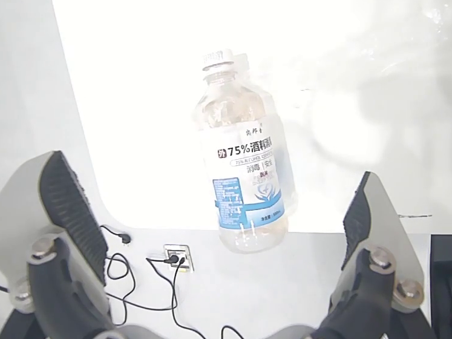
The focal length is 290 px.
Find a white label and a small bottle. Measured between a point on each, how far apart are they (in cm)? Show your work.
White label: pixel (238, 157), depth ~ 24.8 cm
Small bottle: pixel (233, 125), depth ~ 24.5 cm
Difference in the image plane ~ 2.7 cm
Depth difference = 24.8 - 24.5 = 0.3 cm
Total distance = sqrt(difference in the image plane**2 + depth difference**2) = sqrt(2.7**2 + 0.3**2) = 2.7 cm
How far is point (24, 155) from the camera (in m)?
1.52
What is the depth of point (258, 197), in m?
0.25
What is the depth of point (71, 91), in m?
1.29
